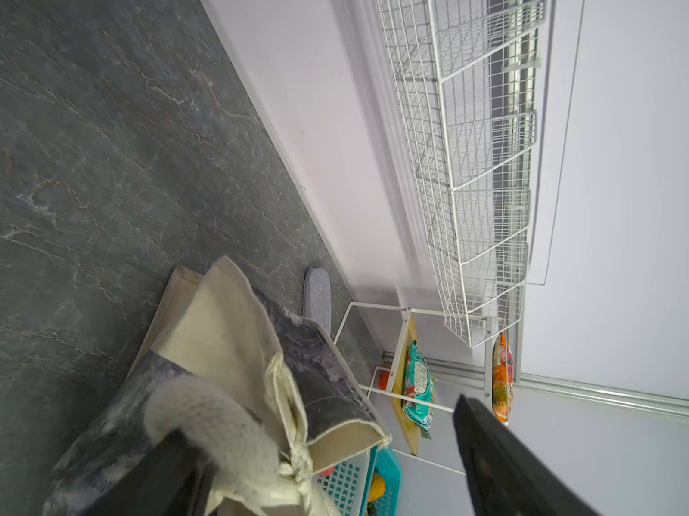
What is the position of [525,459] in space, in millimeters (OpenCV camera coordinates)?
(41, 43, 69)

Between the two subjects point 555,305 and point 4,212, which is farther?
point 555,305

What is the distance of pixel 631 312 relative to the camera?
56.9 cm

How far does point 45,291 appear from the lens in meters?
0.25

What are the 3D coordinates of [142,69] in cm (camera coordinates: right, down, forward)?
(-23.1, -20.1, 32.0)

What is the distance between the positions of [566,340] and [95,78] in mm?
922

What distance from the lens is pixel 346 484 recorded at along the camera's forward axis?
591 millimetres

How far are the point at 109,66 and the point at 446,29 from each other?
1.261 feet

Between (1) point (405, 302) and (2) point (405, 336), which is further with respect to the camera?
(1) point (405, 302)

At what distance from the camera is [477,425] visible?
0.08 meters

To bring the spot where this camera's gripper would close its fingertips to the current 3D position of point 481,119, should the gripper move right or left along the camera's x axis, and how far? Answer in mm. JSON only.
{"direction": "right", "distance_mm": 197}

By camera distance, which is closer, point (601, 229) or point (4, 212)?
point (4, 212)

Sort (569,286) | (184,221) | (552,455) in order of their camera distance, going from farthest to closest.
(552,455) > (569,286) > (184,221)

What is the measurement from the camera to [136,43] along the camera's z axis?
314 mm

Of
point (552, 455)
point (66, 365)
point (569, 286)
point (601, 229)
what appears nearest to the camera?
point (66, 365)

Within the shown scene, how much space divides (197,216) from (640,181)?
587 millimetres

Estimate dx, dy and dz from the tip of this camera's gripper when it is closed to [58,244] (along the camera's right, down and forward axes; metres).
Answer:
(-0.257, -0.062, 0.160)

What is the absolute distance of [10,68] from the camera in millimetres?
228

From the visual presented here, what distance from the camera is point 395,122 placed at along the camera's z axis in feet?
1.54

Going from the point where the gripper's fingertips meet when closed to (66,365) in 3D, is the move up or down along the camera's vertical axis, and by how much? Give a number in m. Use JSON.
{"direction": "down", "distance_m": 0.043}

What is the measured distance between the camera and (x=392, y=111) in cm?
45.9

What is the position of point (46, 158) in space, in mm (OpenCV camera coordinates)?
(-267, -83, 248)

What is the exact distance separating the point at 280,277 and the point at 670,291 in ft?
2.18

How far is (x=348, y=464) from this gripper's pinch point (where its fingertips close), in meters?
0.62

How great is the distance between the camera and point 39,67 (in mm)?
244

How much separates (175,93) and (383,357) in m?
0.90

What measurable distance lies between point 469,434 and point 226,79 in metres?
0.50
